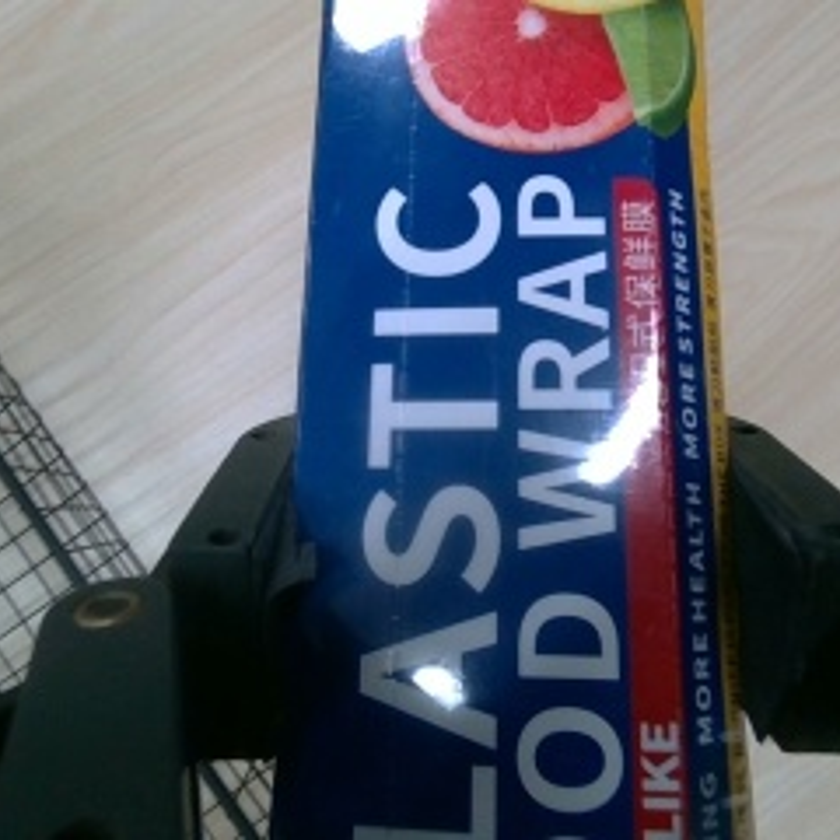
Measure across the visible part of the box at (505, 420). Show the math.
True span: about 4.6 cm
Opposite edges: (299, 420), (722, 420)
Span in pixels = 722 - 299 = 423 px
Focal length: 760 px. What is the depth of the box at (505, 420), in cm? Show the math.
Depth = focal length * true span / span in pixels = 760 * 4.6 / 423 = 8.3 cm
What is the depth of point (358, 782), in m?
0.075
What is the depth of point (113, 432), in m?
0.305
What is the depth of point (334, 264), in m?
0.089
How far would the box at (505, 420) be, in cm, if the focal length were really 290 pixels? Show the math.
Depth = focal length * true span / span in pixels = 290 * 4.6 / 423 = 3.2 cm
